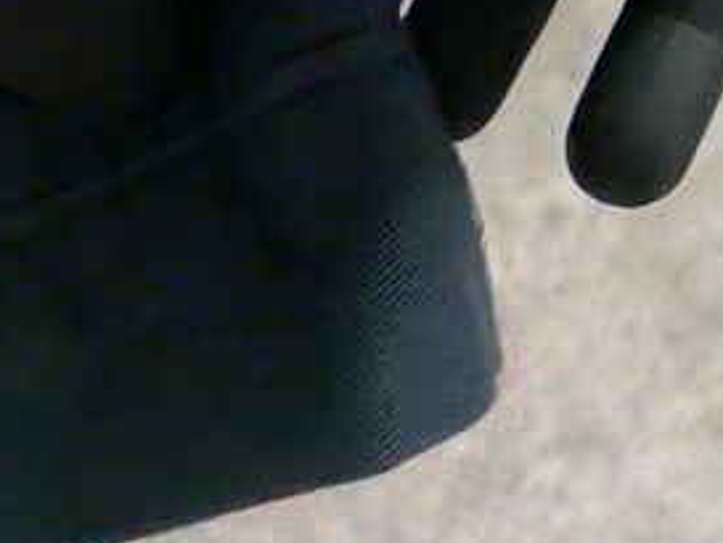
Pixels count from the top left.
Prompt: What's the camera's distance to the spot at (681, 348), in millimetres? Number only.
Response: 561

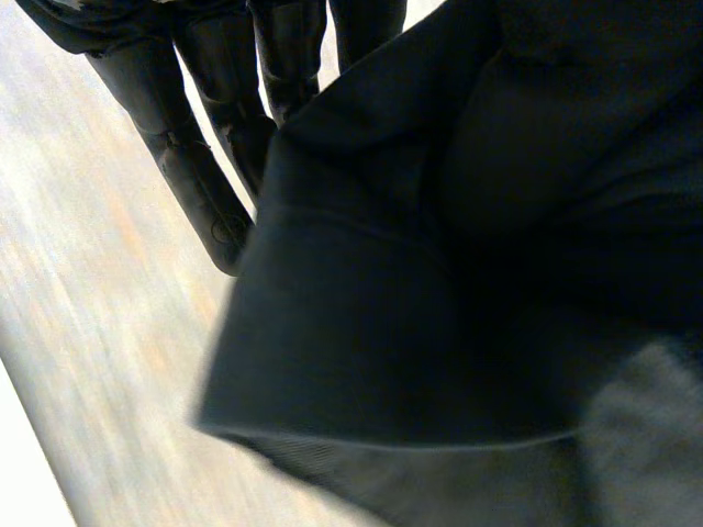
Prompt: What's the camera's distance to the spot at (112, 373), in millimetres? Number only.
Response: 602

